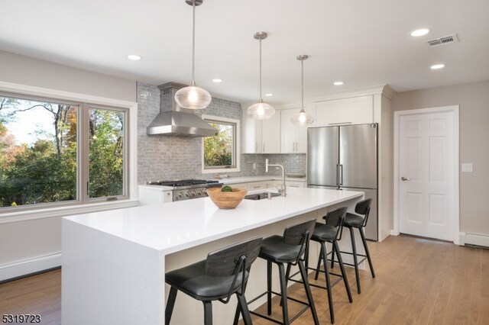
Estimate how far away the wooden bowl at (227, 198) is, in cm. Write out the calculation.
Edge pixels: (206, 192), (246, 193)
Physical size ≈ 30.5 cm
Apparent size = √((246 - 206)² + (193 - 192)²) = 40 px
Focal length ≈ 300 px
Distance from the camera = focal length · physical size / apparent size = 300 · 30.5 / 40 = 228.8 cm
